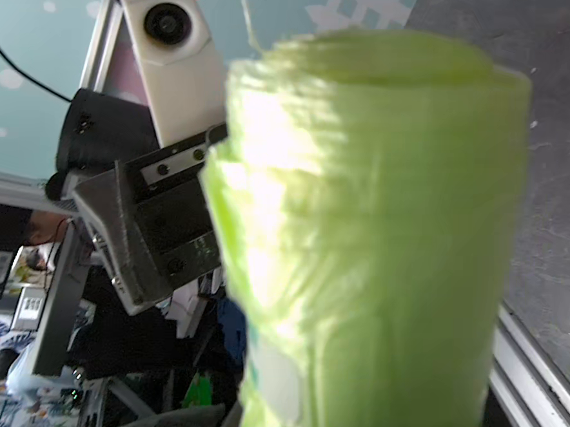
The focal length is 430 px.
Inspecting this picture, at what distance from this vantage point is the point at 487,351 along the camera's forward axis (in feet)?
0.229

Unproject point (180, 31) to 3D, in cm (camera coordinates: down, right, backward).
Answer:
(-8.7, -5.1, -22.4)

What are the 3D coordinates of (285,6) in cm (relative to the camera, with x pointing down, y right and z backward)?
(-31.2, 0.3, -67.6)

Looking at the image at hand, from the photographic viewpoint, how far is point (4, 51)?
65.7 centimetres

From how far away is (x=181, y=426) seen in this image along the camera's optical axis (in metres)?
2.501

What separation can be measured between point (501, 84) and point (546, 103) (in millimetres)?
426

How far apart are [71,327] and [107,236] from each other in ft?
3.011

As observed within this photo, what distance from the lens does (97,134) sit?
30.5cm

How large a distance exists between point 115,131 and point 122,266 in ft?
0.421

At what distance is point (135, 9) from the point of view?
8.33 inches

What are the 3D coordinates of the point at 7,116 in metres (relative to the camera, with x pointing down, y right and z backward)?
(-0.139, -0.399, -0.706)

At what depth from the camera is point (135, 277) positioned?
213mm

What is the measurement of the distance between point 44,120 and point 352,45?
29.87 inches

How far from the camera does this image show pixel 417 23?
639 mm

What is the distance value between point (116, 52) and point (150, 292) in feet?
1.842

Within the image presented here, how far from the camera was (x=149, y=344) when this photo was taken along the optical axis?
172.3cm

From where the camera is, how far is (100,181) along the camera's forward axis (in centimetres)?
22.3

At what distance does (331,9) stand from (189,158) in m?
0.546
